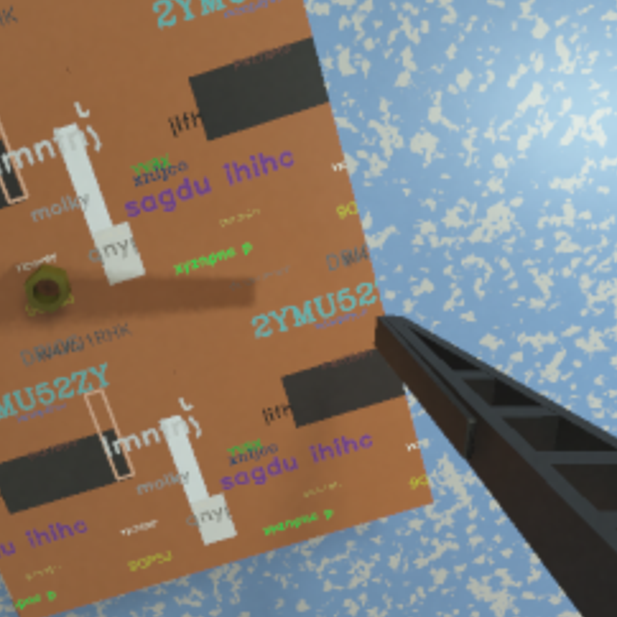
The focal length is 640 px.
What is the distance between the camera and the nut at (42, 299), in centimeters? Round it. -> 15 centimeters.
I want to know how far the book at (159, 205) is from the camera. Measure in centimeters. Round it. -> 15 centimeters.
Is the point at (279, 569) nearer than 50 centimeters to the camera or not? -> Yes.
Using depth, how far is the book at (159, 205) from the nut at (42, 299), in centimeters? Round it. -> 4 centimeters.
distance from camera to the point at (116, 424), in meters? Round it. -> 0.17 meters.
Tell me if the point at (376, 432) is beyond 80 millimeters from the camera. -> Yes.
